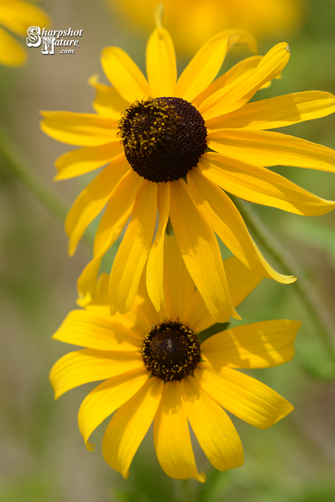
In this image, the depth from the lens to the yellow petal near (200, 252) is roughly 14.5 centimeters.
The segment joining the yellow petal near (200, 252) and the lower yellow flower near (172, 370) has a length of 2.8 centimeters.
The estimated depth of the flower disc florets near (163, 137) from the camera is 14.4 centimeters.
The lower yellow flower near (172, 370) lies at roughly 15.4 centimeters from the camera.
